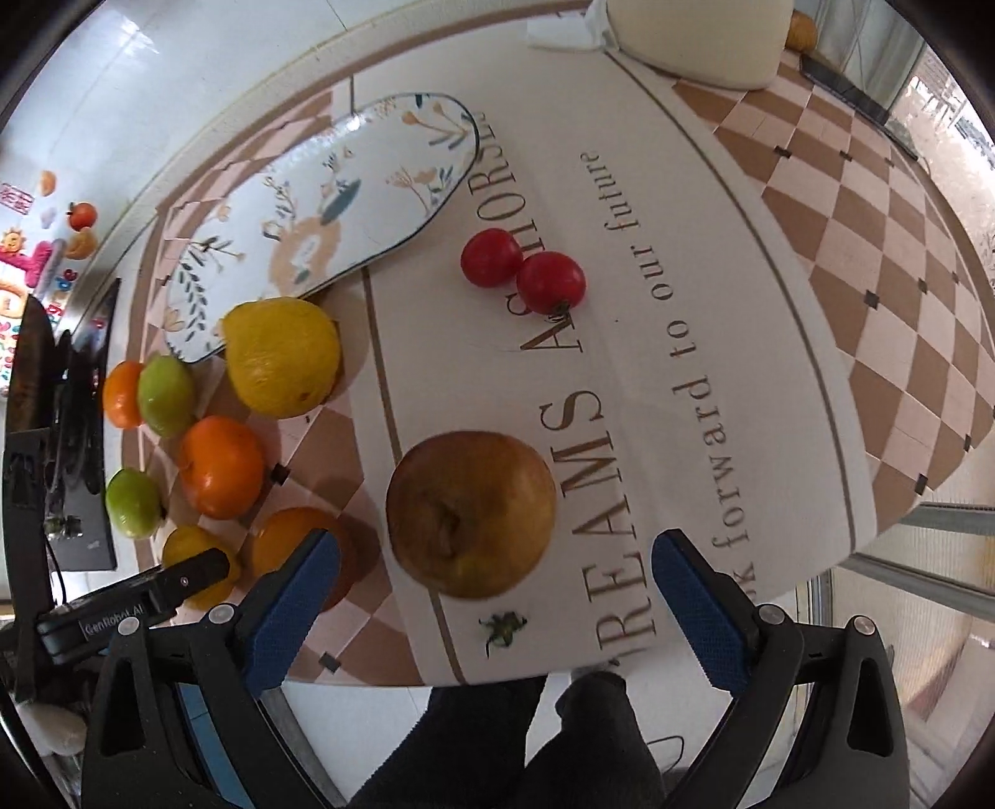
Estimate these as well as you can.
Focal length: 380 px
I'm about to grab the brown apple near (471, 501). How wide is it?
[A] 21.7 centimeters
[B] 6.0 centimeters
[C] 14.1 centimeters
[D] 9.2 centimeters

[B] 6.0 centimeters

Depth reading at the green fruit near (167, 394)?
[A] 19.5 centimeters
[B] 27.7 centimeters

[A] 19.5 centimeters

Please report the distance between the lens and the brown apple near (471, 501).
[A] 6.6 centimeters
[B] 12.4 centimeters

[B] 12.4 centimeters

